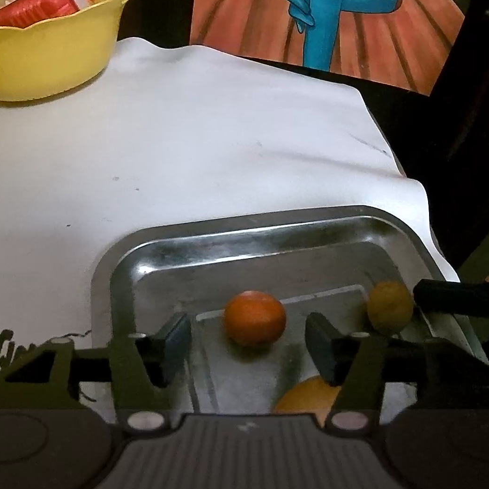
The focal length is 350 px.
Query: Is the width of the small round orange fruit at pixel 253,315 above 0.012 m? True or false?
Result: True.
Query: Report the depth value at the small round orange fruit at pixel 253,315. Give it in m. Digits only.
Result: 0.16
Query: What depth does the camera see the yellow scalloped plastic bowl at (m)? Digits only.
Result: 0.24
